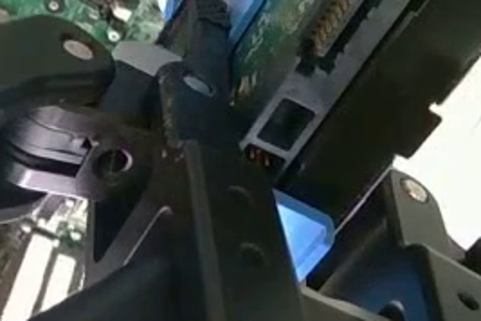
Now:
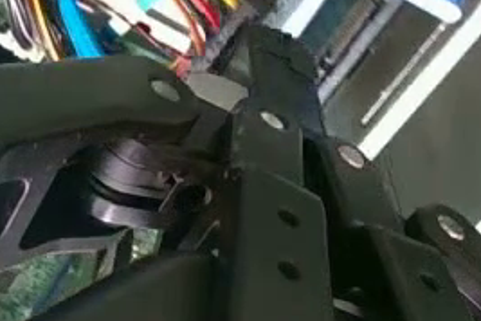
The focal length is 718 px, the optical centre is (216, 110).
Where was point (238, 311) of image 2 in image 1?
on the gripper
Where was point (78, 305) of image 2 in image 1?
on the gripper
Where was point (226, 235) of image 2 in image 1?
on the gripper
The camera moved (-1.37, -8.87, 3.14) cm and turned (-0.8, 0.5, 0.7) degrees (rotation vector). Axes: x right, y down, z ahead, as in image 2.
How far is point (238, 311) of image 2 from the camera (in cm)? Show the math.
Same point in image 1: it moves with the camera, so can't triangulate
Depth ≈ 7.2 cm
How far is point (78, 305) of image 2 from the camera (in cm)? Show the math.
Same point in image 1: it moves with the camera, so can't triangulate
Depth ≈ 7.3 cm
